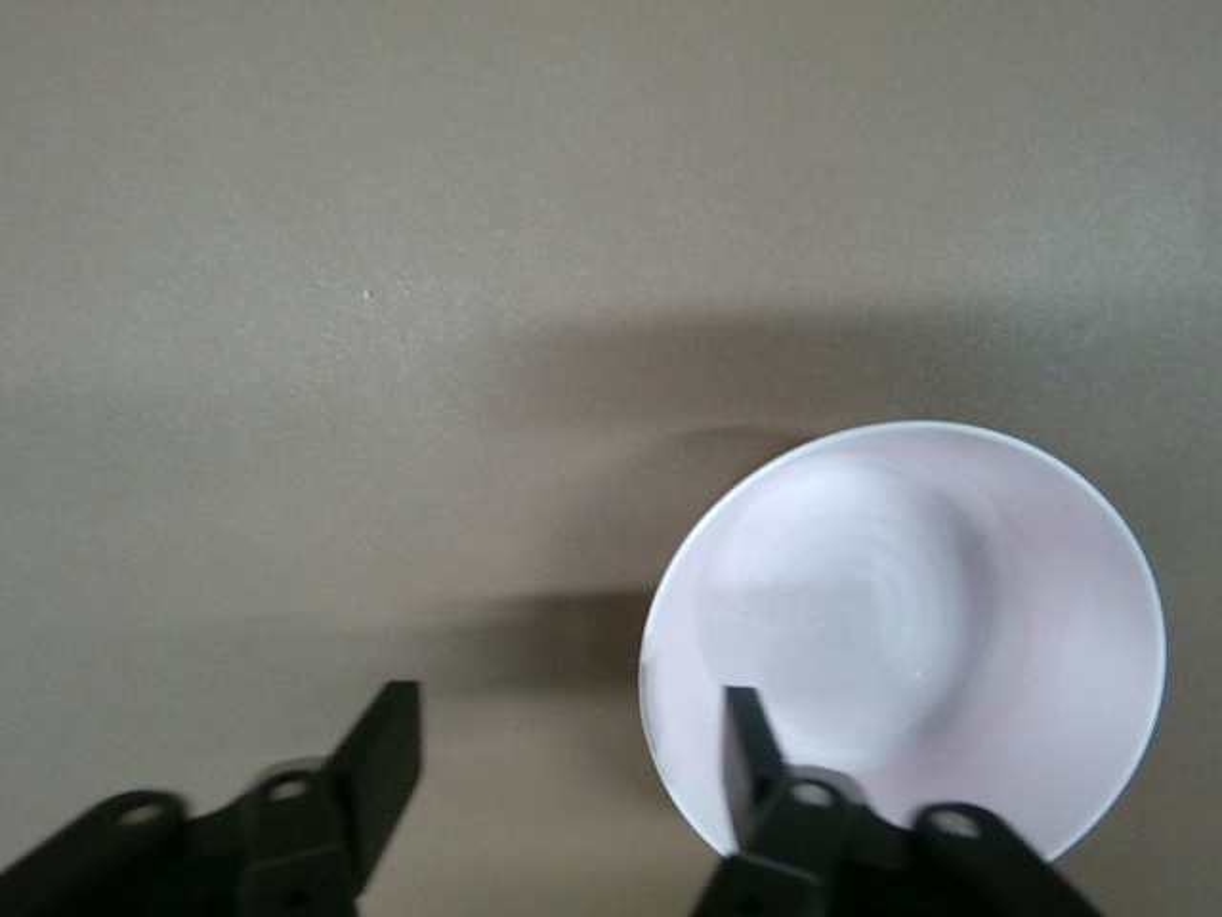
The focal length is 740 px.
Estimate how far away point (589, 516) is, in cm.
20.9
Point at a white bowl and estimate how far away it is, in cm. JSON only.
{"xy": [930, 600], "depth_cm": 20.6}
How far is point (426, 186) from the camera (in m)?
0.197
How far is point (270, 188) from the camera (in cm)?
19.8
